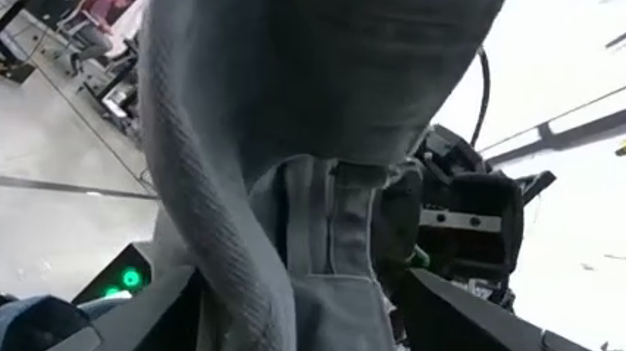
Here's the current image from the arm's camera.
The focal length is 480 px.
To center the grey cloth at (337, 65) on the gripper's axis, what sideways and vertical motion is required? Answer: It's 0.7 cm to the right and 4.9 cm up in the gripper's frame.
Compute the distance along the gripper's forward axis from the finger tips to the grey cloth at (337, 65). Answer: Looks like 2.4 cm.
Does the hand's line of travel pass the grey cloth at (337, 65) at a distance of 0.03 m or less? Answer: No.
